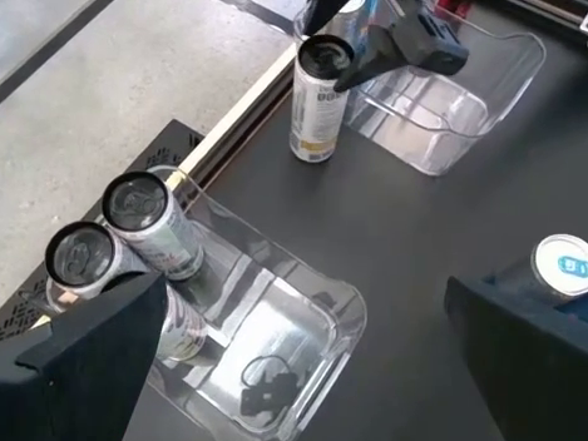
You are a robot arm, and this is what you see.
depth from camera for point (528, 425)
8.0 cm.
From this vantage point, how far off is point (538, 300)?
35.2 cm.
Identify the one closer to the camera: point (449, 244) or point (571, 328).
Point (571, 328).
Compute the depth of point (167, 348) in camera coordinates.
33.2 cm.
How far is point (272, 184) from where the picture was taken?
50.8 cm.
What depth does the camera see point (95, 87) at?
158.0 cm.
